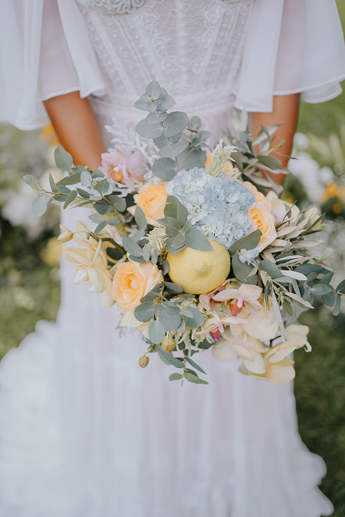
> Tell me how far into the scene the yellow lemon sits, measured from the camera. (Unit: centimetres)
approximately 55.5 cm
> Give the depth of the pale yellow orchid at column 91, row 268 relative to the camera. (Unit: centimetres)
approximately 57.9 cm
